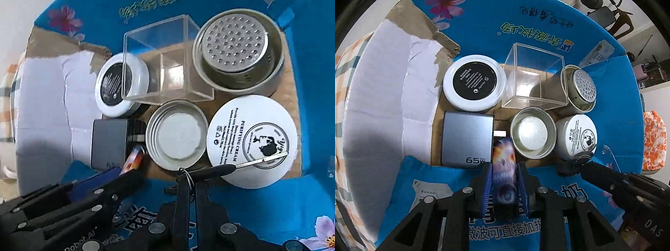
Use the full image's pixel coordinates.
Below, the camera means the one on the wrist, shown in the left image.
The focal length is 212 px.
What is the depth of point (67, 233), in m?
0.087
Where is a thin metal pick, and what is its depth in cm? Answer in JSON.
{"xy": [248, 164], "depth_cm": 13.7}
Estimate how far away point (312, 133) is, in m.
0.144
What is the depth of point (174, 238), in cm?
7.8
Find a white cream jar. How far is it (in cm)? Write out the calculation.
Location: (253, 139)
Edges: (225, 164), (288, 112)
Size in pixels = √((288 - 225)² + (164 - 112)²) = 82 px
Real size ≈ 5.5 cm
Distance from the camera = focal length · real size / size in pixels = 212 · 5.5 / 82 = 14.2 cm
